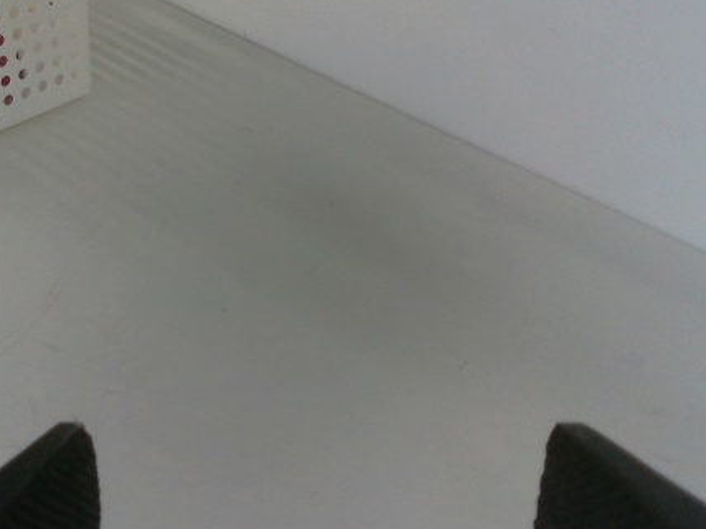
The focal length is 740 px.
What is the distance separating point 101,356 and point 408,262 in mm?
208

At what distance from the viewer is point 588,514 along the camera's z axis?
0.10 metres

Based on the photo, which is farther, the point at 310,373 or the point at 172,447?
the point at 310,373

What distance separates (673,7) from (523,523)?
1.043 ft

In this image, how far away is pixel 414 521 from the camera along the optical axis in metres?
0.36

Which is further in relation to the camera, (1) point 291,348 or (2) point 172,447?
(1) point 291,348

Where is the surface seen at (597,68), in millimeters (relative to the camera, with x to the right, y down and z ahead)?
(162, -131, 520)

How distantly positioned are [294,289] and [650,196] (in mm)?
262

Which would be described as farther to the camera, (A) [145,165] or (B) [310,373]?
(A) [145,165]

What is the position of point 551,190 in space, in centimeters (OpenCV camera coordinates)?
(15.0, -5.6, 58.7)

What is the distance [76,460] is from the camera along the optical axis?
10.2 cm

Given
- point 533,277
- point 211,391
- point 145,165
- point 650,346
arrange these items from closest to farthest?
point 211,391 < point 650,346 < point 533,277 < point 145,165

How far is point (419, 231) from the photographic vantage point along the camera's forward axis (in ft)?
1.74

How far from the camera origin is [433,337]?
45.3 cm

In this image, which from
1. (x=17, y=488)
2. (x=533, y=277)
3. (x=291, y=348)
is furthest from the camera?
(x=533, y=277)

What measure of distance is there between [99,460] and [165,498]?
40mm

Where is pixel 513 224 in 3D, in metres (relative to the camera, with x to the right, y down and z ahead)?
(0.114, -0.028, 0.547)

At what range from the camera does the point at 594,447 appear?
107 millimetres

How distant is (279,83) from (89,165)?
0.20 metres

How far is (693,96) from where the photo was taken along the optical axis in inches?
19.37

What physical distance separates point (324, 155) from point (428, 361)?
217 mm

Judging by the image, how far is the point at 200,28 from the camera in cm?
73.0

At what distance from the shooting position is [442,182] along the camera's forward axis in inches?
22.79
